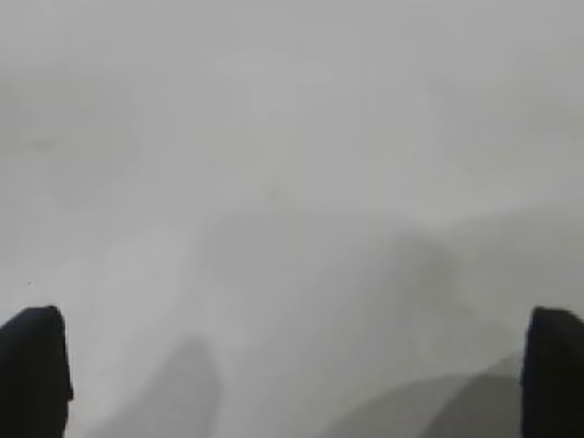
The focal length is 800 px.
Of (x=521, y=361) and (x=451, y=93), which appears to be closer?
(x=521, y=361)

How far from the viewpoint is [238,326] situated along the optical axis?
0.267 metres

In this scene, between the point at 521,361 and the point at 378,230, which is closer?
the point at 521,361

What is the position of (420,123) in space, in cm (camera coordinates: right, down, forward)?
(5.3, -4.0, 32.8)

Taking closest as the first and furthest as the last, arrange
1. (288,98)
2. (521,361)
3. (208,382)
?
(521,361) < (208,382) < (288,98)

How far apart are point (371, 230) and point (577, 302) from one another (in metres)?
0.097

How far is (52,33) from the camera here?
27.3 centimetres

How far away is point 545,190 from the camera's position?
344 mm

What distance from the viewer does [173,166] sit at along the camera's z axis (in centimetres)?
27.5

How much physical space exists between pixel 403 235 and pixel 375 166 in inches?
1.13

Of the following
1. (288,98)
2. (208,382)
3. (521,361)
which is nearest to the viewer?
(521,361)

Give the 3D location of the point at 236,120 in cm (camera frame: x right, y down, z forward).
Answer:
(-2.0, -3.6, 29.2)

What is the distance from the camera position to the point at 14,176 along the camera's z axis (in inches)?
9.92

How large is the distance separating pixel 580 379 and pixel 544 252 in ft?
0.803

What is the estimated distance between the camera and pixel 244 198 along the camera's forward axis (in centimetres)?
28.3

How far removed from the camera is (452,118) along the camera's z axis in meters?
0.336

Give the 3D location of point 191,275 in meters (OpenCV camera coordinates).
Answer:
(-0.033, 0.019, 0.266)

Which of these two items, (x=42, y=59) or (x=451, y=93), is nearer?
(x=42, y=59)

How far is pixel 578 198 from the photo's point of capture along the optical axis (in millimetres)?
351

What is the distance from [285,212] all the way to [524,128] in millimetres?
128

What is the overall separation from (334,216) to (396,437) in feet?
0.264

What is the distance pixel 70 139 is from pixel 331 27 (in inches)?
4.73

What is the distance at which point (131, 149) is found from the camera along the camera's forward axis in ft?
0.890
